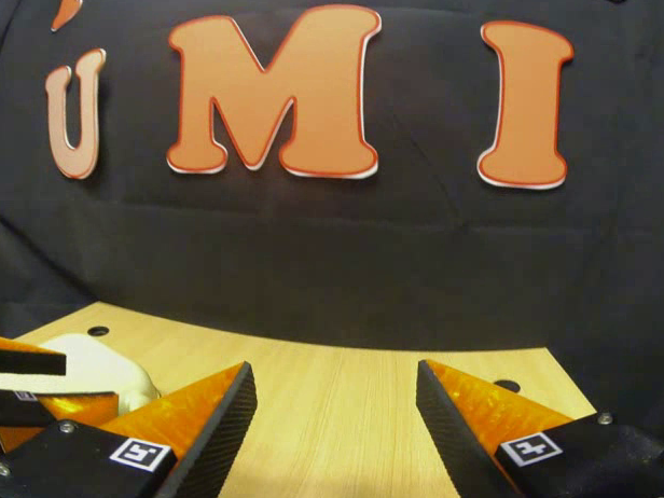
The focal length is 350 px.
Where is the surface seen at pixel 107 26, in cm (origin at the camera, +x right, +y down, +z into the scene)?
(-54.1, -58.4, 51.7)

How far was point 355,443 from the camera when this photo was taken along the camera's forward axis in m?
0.473

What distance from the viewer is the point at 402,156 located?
529 mm

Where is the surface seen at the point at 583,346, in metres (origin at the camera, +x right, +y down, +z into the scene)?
(0.556, 0.262, 0.588)

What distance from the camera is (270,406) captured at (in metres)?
0.555

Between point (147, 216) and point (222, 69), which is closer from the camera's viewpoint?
point (222, 69)

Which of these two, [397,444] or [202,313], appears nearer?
[397,444]

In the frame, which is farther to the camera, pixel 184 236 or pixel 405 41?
pixel 184 236

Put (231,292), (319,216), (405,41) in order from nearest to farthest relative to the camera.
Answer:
(405,41), (319,216), (231,292)

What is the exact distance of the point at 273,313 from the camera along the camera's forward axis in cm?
70.4

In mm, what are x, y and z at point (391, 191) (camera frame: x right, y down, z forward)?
(99, -107, 555)

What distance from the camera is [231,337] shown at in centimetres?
76.8

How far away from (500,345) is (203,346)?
0.647m

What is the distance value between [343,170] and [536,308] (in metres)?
0.478

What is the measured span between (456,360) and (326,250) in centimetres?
39.6

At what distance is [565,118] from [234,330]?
32.56 inches

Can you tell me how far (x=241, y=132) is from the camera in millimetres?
557

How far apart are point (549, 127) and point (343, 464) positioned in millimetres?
685

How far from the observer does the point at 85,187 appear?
0.681 meters

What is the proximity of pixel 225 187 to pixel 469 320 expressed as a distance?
548 mm

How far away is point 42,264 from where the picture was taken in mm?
802

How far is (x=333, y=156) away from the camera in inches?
21.49

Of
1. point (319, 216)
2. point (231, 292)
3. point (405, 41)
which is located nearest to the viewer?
point (405, 41)
